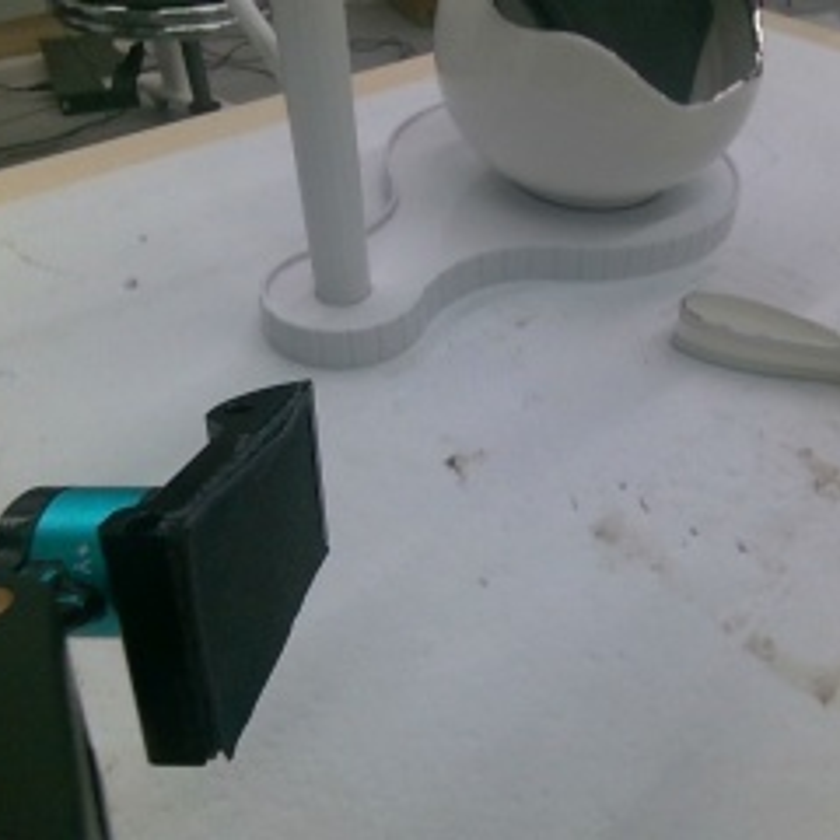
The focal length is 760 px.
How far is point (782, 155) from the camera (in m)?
0.420
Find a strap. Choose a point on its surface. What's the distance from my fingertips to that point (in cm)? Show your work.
Where the fingertips would meet: at (590, 470), depth ≈ 11.4 cm
Strap: at (789, 337), depth ≈ 26.9 cm
Ahead = object depth − fingertip depth = 26.9 − 11.4 = 15.5 cm
Right of the fingertips ≈ 8.4 cm
Down from the fingertips ≈ -3.7 cm
Straight-line distance = √(ahead² + right² + down²) = √(15.5² + 8.4² + (-3.7)²) = 18.0 cm
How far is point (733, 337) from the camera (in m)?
0.271
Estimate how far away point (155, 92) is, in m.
1.753
